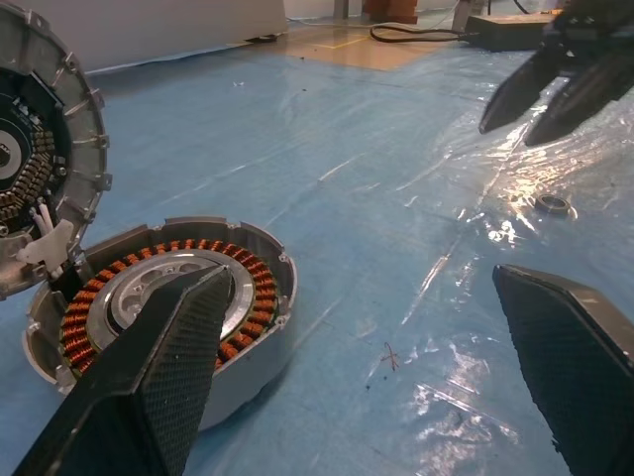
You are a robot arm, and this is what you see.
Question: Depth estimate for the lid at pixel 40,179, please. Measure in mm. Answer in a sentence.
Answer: Along the camera's viewing axis, the lid at pixel 40,179 is 140 mm out.

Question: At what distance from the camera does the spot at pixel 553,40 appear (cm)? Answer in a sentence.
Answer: The camera sees the spot at pixel 553,40 at a depth of 24.4 cm.

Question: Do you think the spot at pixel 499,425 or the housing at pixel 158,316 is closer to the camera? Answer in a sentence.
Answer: Looking at the spot at pixel 499,425 and the housing at pixel 158,316, what sits nearer the lens is the housing at pixel 158,316.

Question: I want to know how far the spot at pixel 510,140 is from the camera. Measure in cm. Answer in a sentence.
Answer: The spot at pixel 510,140 sits 35.8 cm from the camera.

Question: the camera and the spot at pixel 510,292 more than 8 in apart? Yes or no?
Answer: no

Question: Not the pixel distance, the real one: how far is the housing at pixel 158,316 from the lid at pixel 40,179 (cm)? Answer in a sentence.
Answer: distance from the housing at pixel 158,316 to the lid at pixel 40,179 is roughly 10.7 cm

